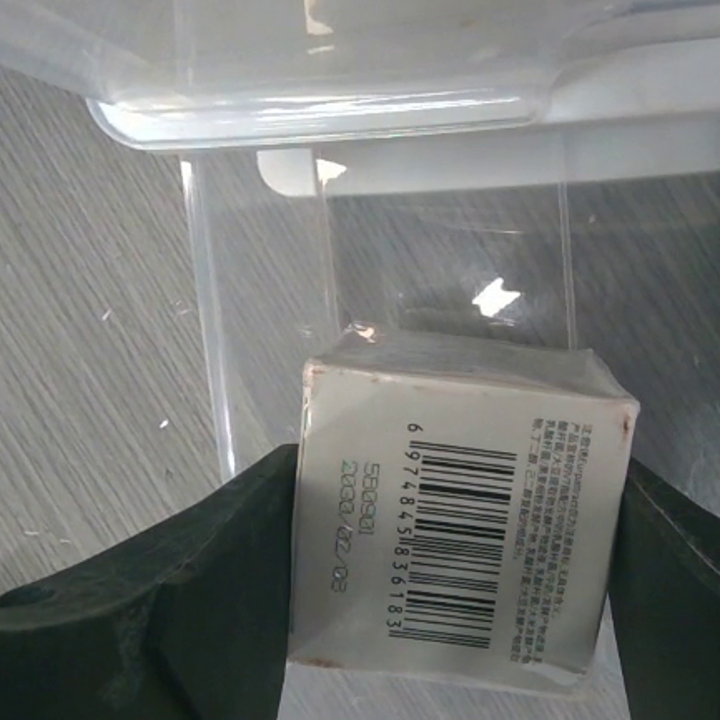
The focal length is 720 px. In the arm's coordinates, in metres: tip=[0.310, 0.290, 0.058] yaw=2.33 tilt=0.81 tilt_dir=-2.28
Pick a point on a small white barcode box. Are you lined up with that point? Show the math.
Small white barcode box: pixel (468, 431)
Where the gripper would land if it went straight down: (452, 468)
Gap right in the picture: about 0.006 m
Gap up in the picture: about 0.012 m
Picture right, in the arm's axes = (cos(yaw), sin(yaw)) = (cos(2.33), sin(2.33)) = (-0.688, 0.725)
Picture up, in the arm's axes = (-sin(yaw), cos(yaw)) = (-0.725, -0.688)
Move = gap right * picture right + gap up * picture up = 0.006 * (-0.688, 0.725) + 0.012 * (-0.725, -0.688) = (-0.013, -0.004) m
New position = tip + move = (0.310, 0.290) + (-0.013, -0.004) = (0.297, 0.286) m
Length of the move = sqrt((-0.013)^2 + (-0.004)^2) = 0.014 m
Lined up (within 0.02 m)? 0.014 < 0.02, so yes
